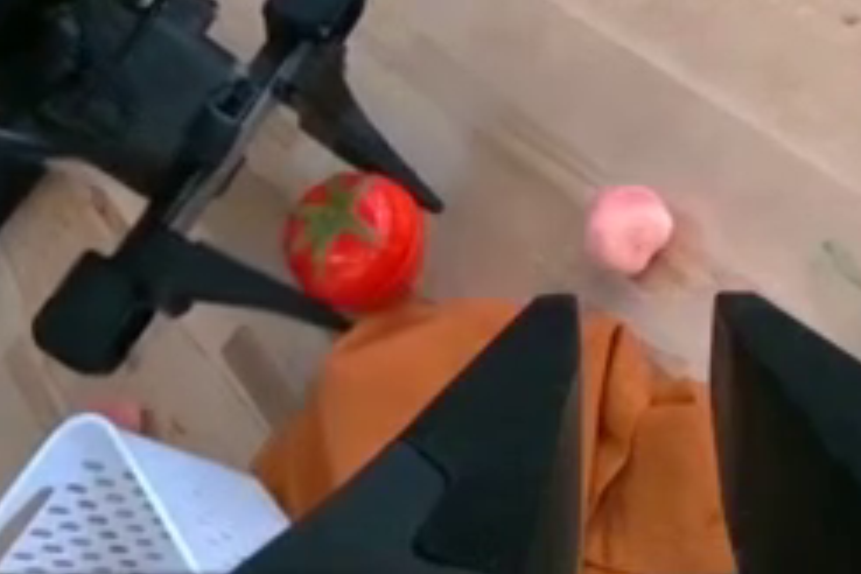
What width must the gripper clear to close on the tomato @ x=355, y=218?
A: 1.1 inches B: 7.3 inches C: 3.9 inches D: 2.1 inches
D
What's the distance between the tomato @ x=355, y=218 and the pink ball @ x=635, y=225?
A: 4.2 inches B: 6.7 inches
A
